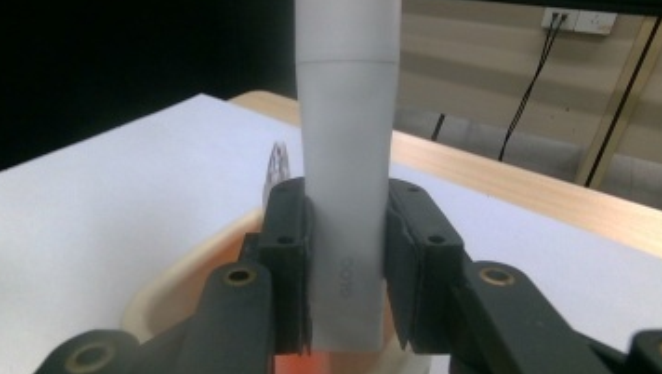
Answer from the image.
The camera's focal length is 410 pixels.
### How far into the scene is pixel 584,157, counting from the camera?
That's 135.3 cm.

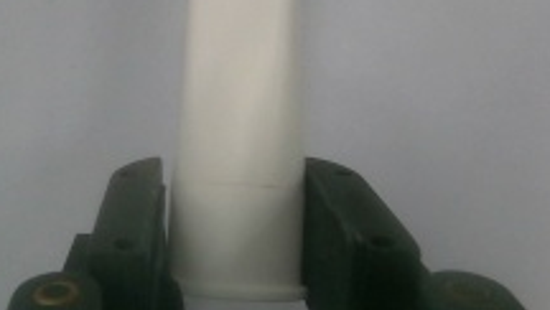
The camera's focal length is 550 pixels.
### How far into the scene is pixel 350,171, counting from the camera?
That's 10.0 cm.

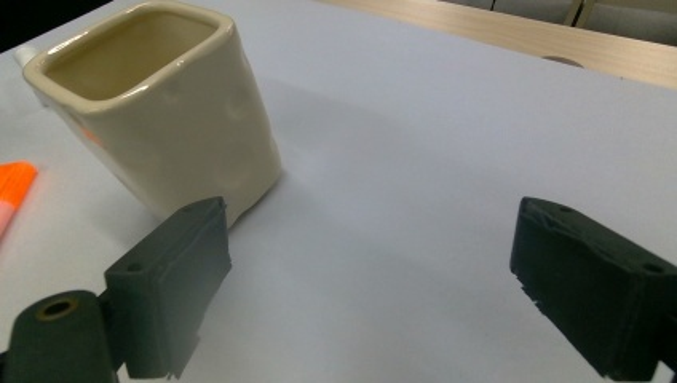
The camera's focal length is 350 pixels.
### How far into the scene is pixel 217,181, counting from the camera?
That's 18.6 cm.

